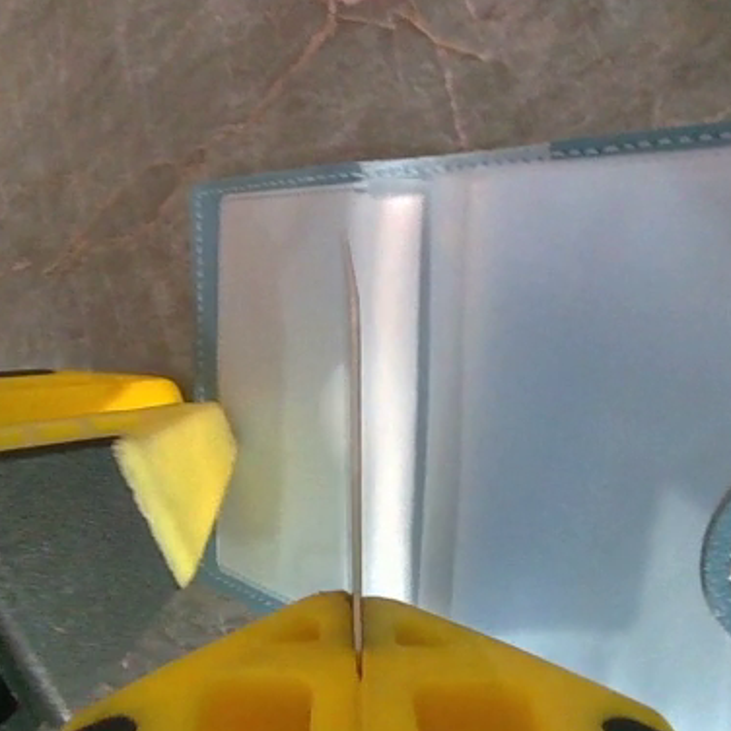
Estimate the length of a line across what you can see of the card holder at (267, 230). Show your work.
True span ≈ 7.9 cm
Opposite edges: (568, 144), (622, 615)
Span in the image = sqrt((622 - 568)^2 + (615 - 144)^2) = 474 px
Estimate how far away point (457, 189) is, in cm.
14.0
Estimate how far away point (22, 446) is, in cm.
14.5
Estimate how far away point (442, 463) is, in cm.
14.4
